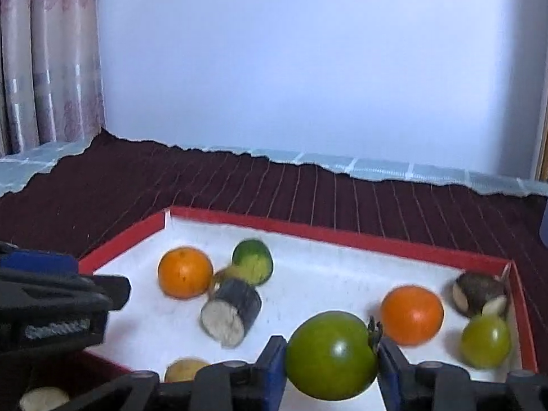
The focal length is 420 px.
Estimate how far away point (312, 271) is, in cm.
34.3
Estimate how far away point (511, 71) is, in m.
0.716
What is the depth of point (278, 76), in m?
0.888
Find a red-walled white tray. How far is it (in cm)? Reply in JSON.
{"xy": [524, 320], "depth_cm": 24.4}
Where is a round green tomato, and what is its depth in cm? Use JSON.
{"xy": [331, 362], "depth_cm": 12.3}
